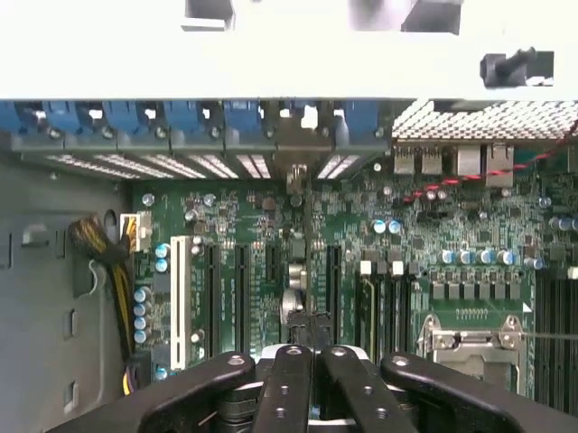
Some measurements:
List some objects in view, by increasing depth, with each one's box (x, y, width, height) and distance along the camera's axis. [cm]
blue plastic clip: [42, 101, 51, 34]; 11.9 cm
blue plastic clip: [103, 101, 46, 34]; 11.9 cm
blue plastic clip: [163, 101, 41, 34]; 11.9 cm
blue plastic clip: [343, 100, 37, 43]; 12.0 cm
white PCI slot: [170, 236, 21, 134]; 22.8 cm
blue silver capacitor: [133, 301, 19, 16]; 23.2 cm
blue silver capacitor: [134, 317, 14, 13]; 23.2 cm
blue silver capacitor: [134, 329, 17, 15]; 23.2 cm
blue silver capacitor: [154, 244, 16, 15]; 23.2 cm
blue silver capacitor: [154, 259, 14, 14]; 23.2 cm
blue silver capacitor: [498, 250, 17, 15]; 23.2 cm
blue silver capacitor: [134, 286, 18, 17]; 23.3 cm
blue silver capacitor: [476, 249, 17, 15]; 23.3 cm
blue silver capacitor: [154, 367, 15, 14]; 23.3 cm
blue silver capacitor: [524, 257, 21, 14]; 23.3 cm
black memory slot: [205, 244, 16, 113]; 23.3 cm
blue silver capacitor: [387, 220, 14, 15]; 23.3 cm
black memory slot: [326, 245, 16, 99]; 23.4 cm
black memory slot: [235, 244, 16, 110]; 23.6 cm

